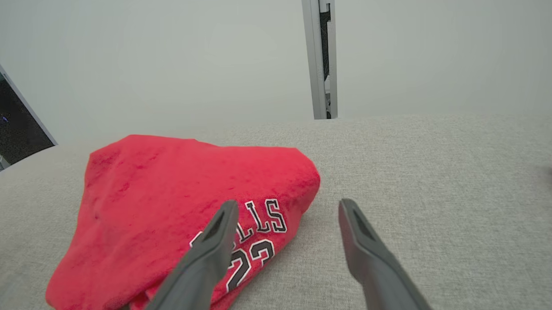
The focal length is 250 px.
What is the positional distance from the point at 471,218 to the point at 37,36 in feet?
3.490

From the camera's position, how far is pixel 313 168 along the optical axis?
170 mm

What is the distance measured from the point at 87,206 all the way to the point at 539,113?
522mm

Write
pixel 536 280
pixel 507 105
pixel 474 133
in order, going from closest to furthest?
pixel 536 280 → pixel 474 133 → pixel 507 105

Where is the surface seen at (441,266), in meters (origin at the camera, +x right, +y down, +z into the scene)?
(0.107, 0.072, 0.147)

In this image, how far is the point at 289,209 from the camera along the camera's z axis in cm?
16.2

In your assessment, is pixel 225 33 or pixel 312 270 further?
pixel 225 33

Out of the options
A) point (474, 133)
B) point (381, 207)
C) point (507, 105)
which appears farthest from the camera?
point (507, 105)

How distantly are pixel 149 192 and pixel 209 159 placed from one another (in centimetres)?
4.3

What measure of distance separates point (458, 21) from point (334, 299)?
624 mm

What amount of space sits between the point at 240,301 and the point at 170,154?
0.111 meters

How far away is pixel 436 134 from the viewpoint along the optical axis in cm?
29.7

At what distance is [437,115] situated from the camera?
354 mm

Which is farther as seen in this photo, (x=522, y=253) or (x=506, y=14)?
(x=506, y=14)

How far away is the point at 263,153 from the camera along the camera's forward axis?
18.1cm

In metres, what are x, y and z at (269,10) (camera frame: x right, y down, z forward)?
(-0.013, -0.320, 0.592)

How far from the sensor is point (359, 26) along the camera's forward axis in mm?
573

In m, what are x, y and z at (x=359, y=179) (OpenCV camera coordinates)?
(0.080, 0.024, 0.236)

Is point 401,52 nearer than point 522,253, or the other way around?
point 522,253

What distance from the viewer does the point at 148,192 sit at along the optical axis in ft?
0.526

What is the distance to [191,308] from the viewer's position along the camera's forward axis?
59 mm

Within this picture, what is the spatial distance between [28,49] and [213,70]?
1.903 feet

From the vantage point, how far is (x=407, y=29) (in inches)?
21.70
